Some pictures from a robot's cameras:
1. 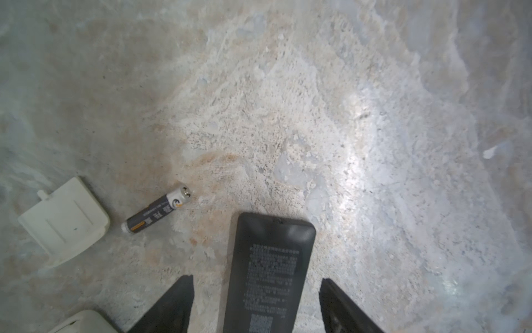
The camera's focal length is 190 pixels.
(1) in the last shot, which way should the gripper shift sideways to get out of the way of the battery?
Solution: right
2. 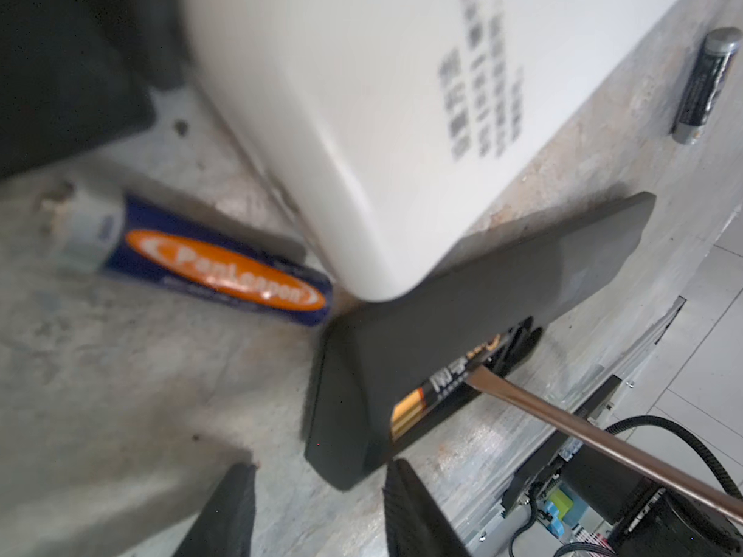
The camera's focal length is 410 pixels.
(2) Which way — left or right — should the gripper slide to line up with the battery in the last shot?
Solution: right
